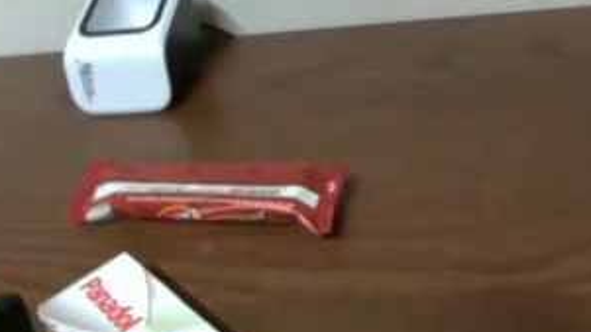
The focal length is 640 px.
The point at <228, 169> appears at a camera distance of three hundred ninety-nine millimetres.
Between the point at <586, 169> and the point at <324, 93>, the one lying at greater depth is the point at <324, 93>.
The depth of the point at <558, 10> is five hundred forty-seven millimetres.
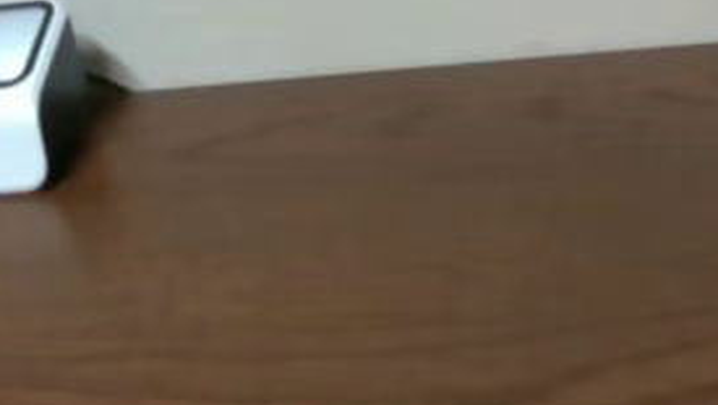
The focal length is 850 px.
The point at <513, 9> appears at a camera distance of five hundred seventy-nine millimetres.
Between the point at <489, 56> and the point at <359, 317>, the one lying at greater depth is the point at <489, 56>.
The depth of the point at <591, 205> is four hundred thirty-six millimetres.
